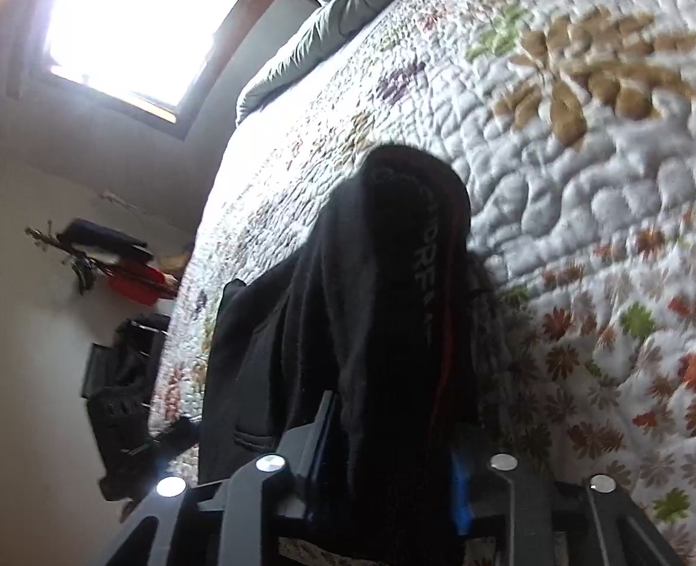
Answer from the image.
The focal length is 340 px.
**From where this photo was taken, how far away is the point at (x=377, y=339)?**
Roughly 10.0 centimeters.

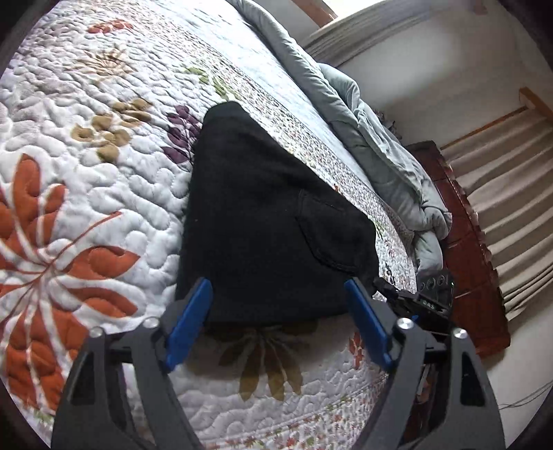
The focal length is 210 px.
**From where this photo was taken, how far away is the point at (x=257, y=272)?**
Roughly 14.6 centimeters.

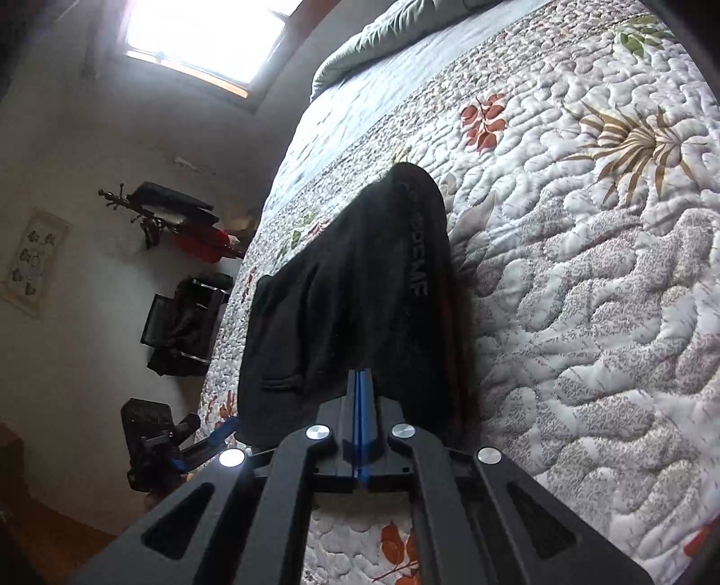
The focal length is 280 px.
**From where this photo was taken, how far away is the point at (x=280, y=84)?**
Roughly 147.4 centimeters.

